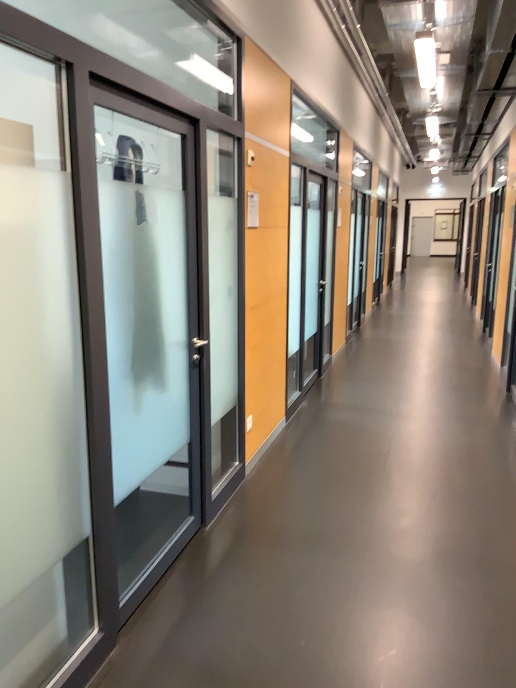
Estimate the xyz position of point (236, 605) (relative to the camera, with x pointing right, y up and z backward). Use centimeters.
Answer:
(-9, -114, -242)

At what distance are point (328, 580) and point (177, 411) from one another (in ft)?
3.42

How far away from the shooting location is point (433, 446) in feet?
13.4

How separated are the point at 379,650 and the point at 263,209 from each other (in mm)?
2616

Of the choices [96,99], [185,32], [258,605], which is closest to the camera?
[96,99]

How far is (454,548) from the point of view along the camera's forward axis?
2848 millimetres

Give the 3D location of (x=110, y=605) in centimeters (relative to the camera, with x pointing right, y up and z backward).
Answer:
(-56, -102, -217)

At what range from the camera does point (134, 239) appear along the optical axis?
2361mm

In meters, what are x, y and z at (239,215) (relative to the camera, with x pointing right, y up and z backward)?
(-0.10, 0.72, -3.38)

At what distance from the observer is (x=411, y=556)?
2.78m

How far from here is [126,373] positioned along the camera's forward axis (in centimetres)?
227

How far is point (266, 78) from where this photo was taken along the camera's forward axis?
365cm

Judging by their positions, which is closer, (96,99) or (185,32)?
(96,99)

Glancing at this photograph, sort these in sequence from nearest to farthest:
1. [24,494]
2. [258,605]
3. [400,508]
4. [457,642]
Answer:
[24,494], [457,642], [258,605], [400,508]

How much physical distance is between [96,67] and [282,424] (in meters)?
3.09

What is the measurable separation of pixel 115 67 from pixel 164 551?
2112 millimetres

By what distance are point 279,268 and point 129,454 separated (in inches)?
82.3

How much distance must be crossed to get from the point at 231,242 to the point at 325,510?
163cm

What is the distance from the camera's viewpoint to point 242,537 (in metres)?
2.96

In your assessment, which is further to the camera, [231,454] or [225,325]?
[231,454]

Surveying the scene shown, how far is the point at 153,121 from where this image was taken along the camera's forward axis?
7.45 ft

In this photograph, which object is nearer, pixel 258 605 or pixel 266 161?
pixel 258 605

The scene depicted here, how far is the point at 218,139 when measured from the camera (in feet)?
10.5
